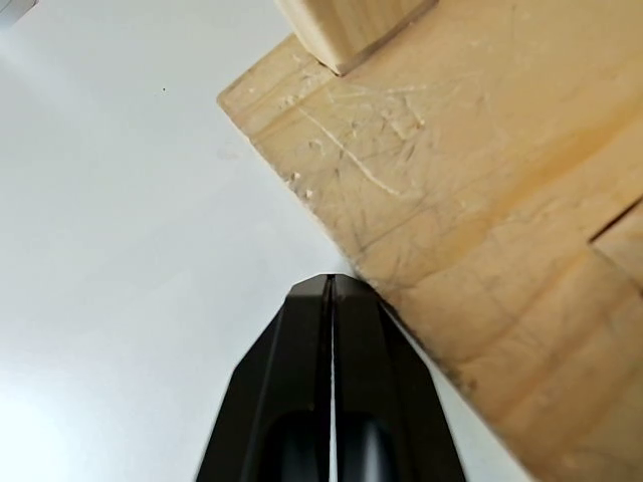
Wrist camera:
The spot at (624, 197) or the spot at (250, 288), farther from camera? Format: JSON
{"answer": "spot at (250, 288)"}
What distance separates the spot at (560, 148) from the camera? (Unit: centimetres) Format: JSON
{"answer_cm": 7.8}
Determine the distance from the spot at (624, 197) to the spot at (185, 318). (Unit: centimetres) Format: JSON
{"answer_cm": 13.5}
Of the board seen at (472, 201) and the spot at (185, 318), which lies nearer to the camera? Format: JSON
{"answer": "board seen at (472, 201)"}
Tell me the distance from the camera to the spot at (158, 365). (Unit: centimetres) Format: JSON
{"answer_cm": 10.7}
